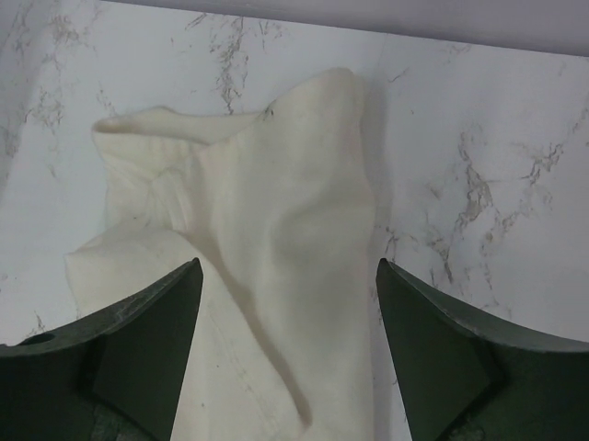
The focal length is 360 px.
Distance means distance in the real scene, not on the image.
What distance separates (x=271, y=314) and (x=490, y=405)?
0.146 meters

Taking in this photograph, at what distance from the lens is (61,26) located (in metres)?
0.295

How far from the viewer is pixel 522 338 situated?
2.81 inches

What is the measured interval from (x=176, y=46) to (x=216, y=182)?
0.381ft

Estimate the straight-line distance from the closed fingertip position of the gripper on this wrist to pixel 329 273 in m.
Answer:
0.062

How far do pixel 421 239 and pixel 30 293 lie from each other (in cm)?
28.3

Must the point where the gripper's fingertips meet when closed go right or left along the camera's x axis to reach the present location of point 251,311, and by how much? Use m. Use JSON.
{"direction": "left", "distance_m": 0.021}

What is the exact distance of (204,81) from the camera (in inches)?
9.81

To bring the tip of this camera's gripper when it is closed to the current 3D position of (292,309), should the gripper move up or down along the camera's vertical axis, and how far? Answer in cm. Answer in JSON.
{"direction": "down", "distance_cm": 2.9}

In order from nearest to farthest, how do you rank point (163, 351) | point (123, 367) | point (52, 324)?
point (123, 367)
point (163, 351)
point (52, 324)

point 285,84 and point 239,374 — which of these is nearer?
point 239,374

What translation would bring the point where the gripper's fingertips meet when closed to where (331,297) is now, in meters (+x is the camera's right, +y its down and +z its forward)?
(0.024, 0.022, 0.055)

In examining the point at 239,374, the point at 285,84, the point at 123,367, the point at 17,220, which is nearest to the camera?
the point at 123,367

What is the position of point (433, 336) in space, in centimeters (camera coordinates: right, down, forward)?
(3.6, 2.9, 9.1)

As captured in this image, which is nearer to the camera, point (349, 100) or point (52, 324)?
point (349, 100)

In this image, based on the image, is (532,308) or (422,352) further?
(532,308)

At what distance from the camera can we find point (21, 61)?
0.995 feet

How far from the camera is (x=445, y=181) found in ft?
0.651

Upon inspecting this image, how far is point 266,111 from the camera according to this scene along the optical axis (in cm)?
18.6

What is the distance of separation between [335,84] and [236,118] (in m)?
0.089

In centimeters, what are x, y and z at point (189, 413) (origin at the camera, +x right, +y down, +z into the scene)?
(-6.4, 11.8, 21.9)

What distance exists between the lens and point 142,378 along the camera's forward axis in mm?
91

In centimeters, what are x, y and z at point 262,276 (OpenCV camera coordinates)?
(-1.7, 3.2, 21.0)

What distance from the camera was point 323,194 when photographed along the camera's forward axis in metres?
0.199

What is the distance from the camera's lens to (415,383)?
0.345ft

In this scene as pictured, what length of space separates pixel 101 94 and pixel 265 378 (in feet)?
0.786

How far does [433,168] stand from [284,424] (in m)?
0.159
